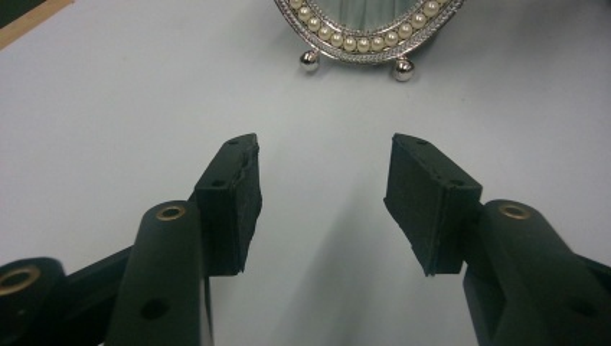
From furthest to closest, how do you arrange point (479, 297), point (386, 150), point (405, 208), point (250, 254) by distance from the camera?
point (386, 150), point (250, 254), point (405, 208), point (479, 297)

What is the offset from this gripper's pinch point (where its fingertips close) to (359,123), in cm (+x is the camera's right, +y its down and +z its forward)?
(2.5, -2.3, 6.4)

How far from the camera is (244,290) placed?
0.425 feet

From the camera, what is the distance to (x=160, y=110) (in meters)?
0.199

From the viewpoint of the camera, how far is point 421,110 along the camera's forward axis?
6.74 inches

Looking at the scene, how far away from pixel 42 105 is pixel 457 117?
27.3 cm

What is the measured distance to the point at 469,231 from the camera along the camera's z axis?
0.078 metres

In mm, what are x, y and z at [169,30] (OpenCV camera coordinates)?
(-111, -116, 253)

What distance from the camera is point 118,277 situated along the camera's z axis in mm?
66

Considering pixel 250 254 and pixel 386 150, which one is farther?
pixel 386 150

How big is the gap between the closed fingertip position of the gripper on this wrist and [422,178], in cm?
3.6

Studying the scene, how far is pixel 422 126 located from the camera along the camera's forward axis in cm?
16.5

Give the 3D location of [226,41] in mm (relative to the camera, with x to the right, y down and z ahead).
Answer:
(-59, -99, 234)

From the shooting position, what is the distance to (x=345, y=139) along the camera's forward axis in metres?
0.167

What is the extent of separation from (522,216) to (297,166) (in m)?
0.106

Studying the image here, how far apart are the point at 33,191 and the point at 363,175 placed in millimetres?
184

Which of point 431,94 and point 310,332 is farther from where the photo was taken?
point 431,94

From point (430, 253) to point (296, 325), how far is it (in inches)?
2.52

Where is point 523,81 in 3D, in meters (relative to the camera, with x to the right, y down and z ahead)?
(0.121, -0.051, 0.173)

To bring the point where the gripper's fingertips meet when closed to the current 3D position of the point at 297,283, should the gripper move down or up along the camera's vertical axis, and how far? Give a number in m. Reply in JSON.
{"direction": "down", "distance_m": 0.050}

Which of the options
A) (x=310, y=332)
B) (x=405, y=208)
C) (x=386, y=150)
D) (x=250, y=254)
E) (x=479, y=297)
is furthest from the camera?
(x=386, y=150)

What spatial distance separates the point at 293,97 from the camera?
7.49 inches

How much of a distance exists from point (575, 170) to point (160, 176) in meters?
0.202

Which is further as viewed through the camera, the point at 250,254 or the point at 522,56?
the point at 522,56

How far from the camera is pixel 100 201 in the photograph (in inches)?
6.51

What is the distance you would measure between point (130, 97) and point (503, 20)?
0.254 meters

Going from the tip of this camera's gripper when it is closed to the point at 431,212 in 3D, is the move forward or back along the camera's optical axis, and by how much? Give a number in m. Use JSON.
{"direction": "back", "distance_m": 0.027}
